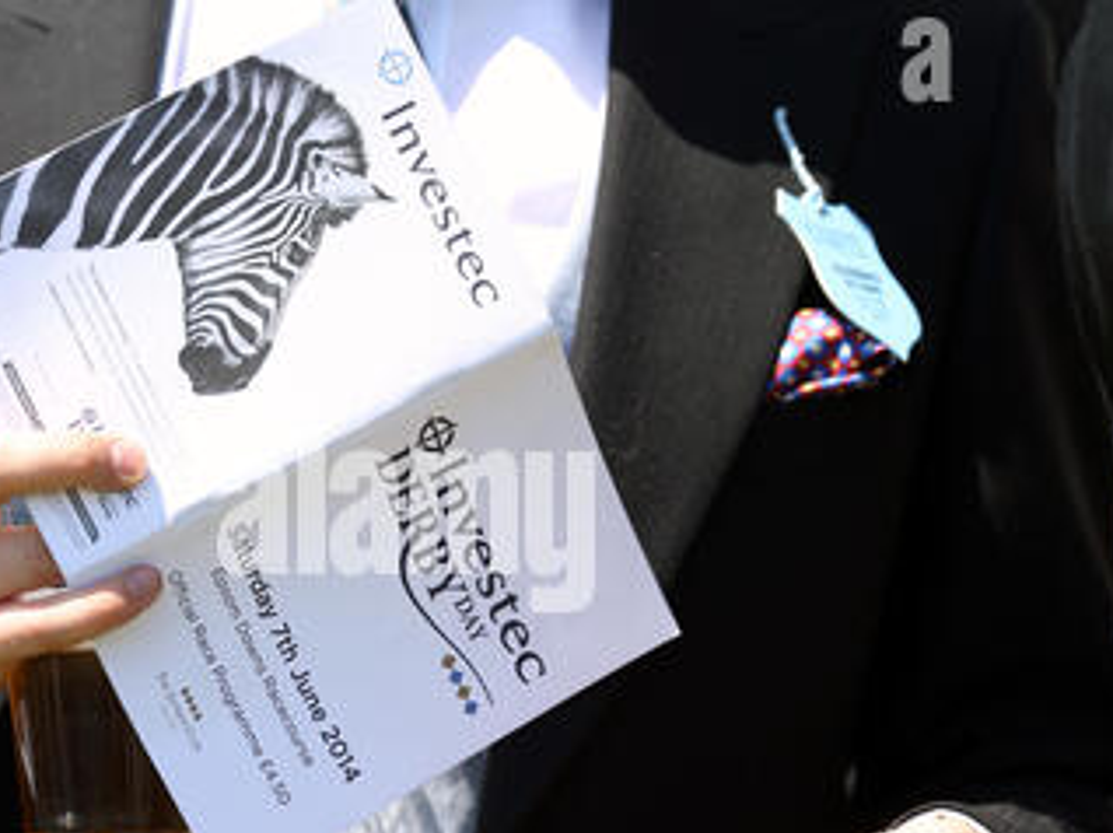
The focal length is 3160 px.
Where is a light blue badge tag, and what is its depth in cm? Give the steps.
Location: (848, 260)
Endpoints: (778, 110), (908, 358)
Size in pixels = sqrt((908 - 778)**2 + (358 - 110)**2) = 280 px
Actual size ~ 12.2 cm
Distance = focal length * actual size / size in pixels = 3160 * 12.2 / 280 = 137.7 cm
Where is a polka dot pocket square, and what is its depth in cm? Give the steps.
Location: (827, 358)
Endpoints: (775, 369), (890, 351)
Size in pixels = sqrt((890 - 775)**2 + (369 - 351)**2) = 116 px
Actual size ~ 5.1 cm
Distance = focal length * actual size / size in pixels = 3160 * 5.1 / 116 = 138.9 cm
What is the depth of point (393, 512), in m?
1.269
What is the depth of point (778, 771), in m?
1.404
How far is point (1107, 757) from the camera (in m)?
1.426
